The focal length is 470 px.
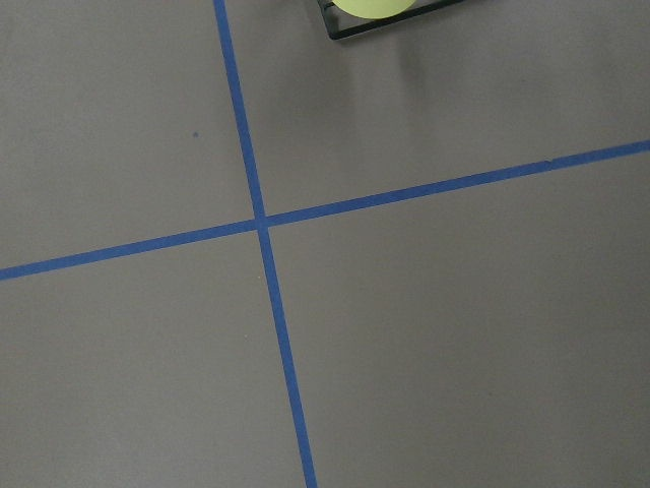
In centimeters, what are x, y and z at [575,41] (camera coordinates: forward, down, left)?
(42.9, -18.7, -22.8)

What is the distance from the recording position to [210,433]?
0.438 meters

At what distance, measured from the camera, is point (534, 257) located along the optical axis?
0.432 meters

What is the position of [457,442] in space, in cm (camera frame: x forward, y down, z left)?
(43.6, 18.2, -12.2)

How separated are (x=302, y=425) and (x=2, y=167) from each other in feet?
1.207

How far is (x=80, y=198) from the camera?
437 millimetres

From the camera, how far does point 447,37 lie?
430 mm

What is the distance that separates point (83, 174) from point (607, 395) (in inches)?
20.69

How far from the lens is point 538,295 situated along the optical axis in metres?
0.432

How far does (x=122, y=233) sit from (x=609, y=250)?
0.449 m

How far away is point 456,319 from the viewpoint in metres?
0.434

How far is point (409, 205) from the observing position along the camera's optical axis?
432 millimetres

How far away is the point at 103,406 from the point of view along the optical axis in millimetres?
439

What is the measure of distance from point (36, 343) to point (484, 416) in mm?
423

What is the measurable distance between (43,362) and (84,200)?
15.6 cm

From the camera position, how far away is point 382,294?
1.424 ft

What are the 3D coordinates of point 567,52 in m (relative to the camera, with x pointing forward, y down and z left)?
(0.429, -0.177, -0.221)

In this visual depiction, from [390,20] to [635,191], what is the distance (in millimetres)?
272
